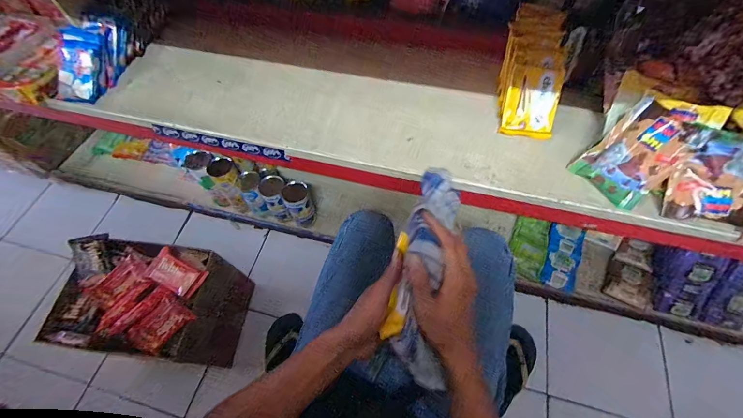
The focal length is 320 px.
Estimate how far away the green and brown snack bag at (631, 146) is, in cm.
53.3
